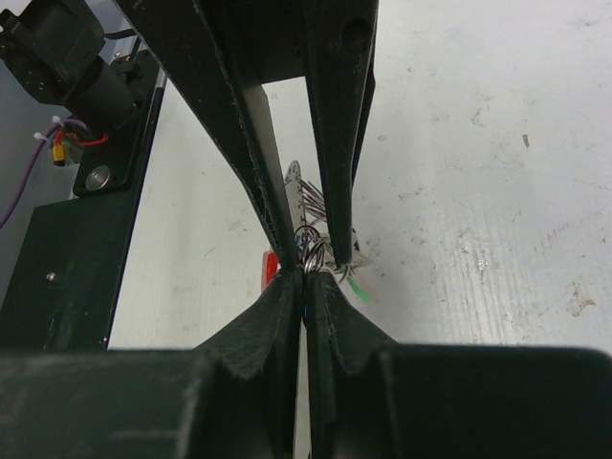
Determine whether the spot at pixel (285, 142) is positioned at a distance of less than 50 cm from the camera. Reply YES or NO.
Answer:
YES.
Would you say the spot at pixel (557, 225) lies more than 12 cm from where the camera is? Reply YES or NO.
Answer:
YES.
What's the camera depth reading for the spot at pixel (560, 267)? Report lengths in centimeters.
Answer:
26.1 cm.
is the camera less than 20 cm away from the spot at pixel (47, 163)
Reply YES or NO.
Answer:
NO.
